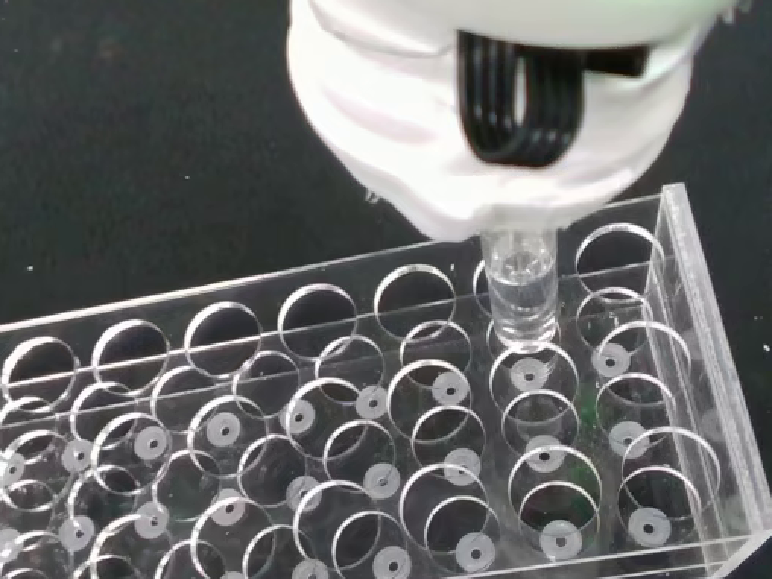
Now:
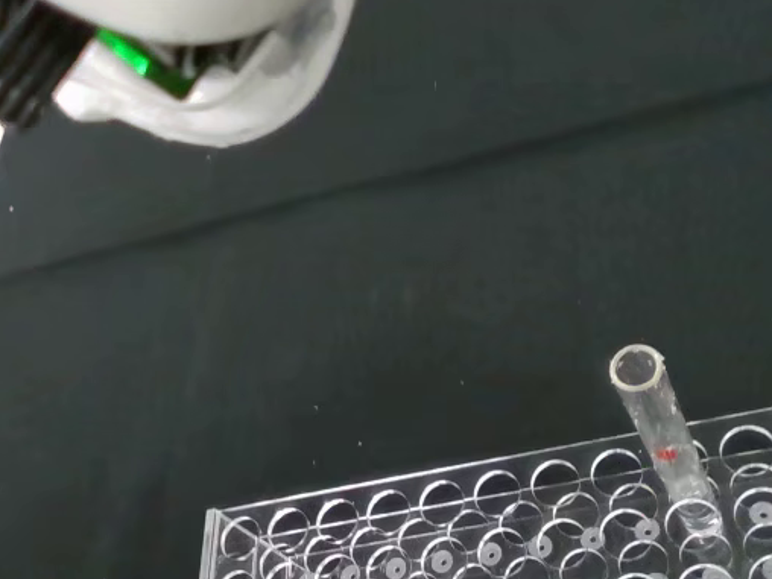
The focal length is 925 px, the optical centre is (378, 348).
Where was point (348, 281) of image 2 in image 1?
[15, 24]
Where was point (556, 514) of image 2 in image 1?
[320, 370]
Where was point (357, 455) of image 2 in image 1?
[23, 286]
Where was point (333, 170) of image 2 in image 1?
out of view
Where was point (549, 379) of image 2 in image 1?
[315, 172]
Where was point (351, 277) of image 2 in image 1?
[20, 17]
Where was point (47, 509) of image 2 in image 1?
out of view
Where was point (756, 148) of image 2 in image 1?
out of view
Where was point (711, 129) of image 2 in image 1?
out of view
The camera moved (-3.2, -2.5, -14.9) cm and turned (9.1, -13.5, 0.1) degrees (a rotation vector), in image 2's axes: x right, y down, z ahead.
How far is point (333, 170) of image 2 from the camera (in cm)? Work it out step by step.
Same point in image 1: out of view, so can't triangulate
Depth ≈ 60.1 cm
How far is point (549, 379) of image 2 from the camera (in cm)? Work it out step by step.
Same point in image 1: (315, 172)
Lens distortion: small
With the camera's turn undone = (315, 172) rotated by (-9.1, 13.5, -0.1) degrees = (534, 320)
Parallax in y = 320 - 379 = -59 px
Pixels from centre = 320 - 348 = -28 px
Depth = (focal length × move down - pixels from centre × move ahead) / parallax = (925 × (-2.5) - (-28) × (-14.9)) / (-59) = (-2312.5 - 417.2) / (-59) = -2729.7 / (-59) = 46.3 cm
